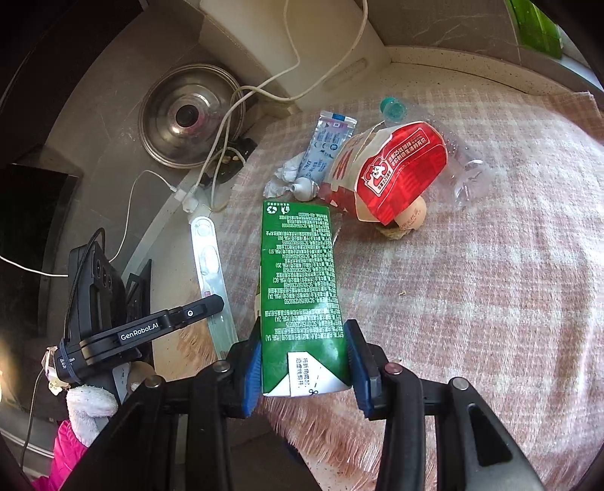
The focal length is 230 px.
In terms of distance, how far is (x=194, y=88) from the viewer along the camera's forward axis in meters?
0.421

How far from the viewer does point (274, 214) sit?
126 millimetres

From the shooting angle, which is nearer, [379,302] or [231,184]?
[379,302]

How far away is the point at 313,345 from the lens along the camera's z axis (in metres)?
0.095

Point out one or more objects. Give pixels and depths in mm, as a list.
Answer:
- steel pot lid (192, 117): 459 mm
- checked cloth (471, 283): 143 mm
- green milk carton (298, 272): 111 mm
- eggshell (411, 217): 181 mm

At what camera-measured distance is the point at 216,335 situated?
215 mm

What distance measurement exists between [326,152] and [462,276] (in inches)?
9.95

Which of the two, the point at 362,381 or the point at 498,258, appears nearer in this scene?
the point at 362,381

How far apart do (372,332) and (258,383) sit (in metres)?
0.119

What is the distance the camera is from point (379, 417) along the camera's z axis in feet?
0.203

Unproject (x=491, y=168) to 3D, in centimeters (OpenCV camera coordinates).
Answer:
(19.5, -9.7, 16.7)

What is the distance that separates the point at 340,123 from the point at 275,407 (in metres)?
0.390

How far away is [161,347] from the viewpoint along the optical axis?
1.264ft

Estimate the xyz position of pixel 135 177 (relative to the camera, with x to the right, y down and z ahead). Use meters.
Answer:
(-0.503, -0.253, 0.525)

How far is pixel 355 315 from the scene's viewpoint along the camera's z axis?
0.198 metres

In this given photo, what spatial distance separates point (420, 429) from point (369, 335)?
134mm

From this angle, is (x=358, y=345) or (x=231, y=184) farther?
(x=231, y=184)

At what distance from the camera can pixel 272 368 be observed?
90 mm
